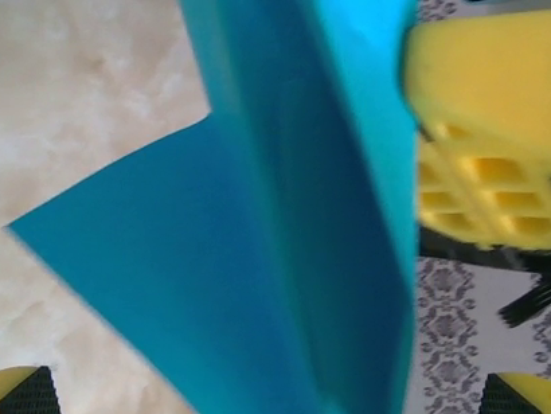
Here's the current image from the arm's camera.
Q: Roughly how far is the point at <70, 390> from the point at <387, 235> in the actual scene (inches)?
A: 8.7 in
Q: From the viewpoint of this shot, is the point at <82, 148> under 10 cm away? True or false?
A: false
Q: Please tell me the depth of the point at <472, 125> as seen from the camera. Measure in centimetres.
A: 10.0 cm
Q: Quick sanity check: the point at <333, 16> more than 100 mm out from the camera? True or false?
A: false
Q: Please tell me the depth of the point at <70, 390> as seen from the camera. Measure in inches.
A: 9.9 in
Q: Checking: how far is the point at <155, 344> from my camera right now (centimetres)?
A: 10.1 cm
